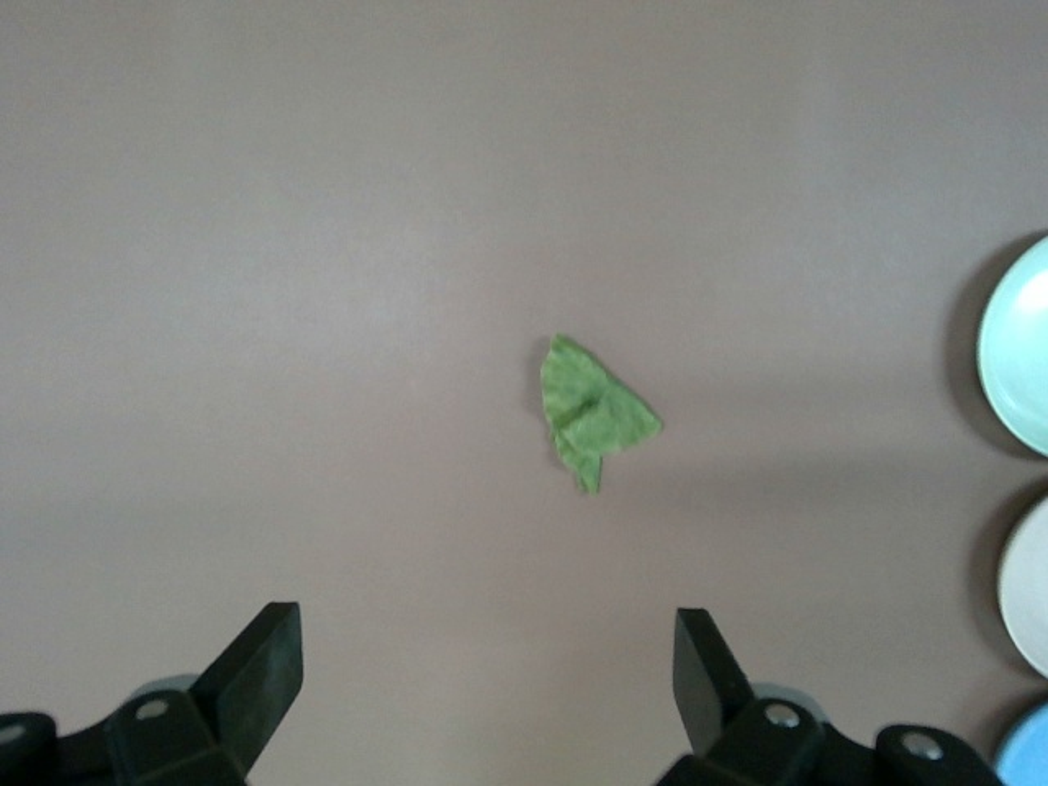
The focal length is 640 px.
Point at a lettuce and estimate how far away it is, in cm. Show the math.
Pixel: (593, 410)
Edge pixels: (541, 368), (619, 450)
Apparent span = sqrt((619 - 541)^2 + (450 - 368)^2) = 113 px
True span: about 9.8 cm
Distance = focal length * true span / apparent span = 640 * 9.8 / 113 = 55.5 cm
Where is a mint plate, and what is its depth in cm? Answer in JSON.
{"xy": [1019, 344], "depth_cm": 52.9}
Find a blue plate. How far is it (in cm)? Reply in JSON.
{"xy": [1024, 757], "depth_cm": 56.4}
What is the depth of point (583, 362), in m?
0.544
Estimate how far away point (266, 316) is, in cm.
55.4
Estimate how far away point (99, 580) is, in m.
0.589
